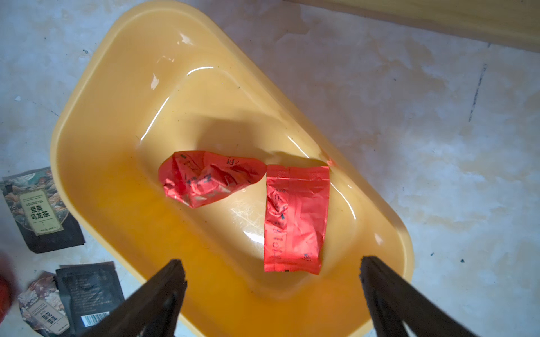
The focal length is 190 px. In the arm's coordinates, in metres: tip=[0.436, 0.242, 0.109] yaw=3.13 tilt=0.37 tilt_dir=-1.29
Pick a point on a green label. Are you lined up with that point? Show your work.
Green label: pixel (45, 225)
Spot straight below the gripper: (280, 219)
Offset right in the picture ≈ -0.283 m
Offset up in the picture ≈ -0.029 m
Picture right, in the arm's axes = (cos(yaw), sin(yaw)) = (cos(3.13), sin(3.13)) = (-1.000, 0.012)
Picture up, in the arm's axes = (-sin(yaw), cos(yaw)) = (-0.012, -1.000)
Move = offset right × picture right + offset up × picture up = -0.283 × (-1.000, 0.012) + (-0.029) × (-0.012, -1.000) = (0.283, 0.026) m
Target = tip + move = (0.436, 0.242) + (0.283, 0.026) = (0.719, 0.268) m
Distance to move = √(0.283² + 0.026²) = 0.284 m
Lined up (within 0.02 m)? 0.284 ≥ 0.02, so no
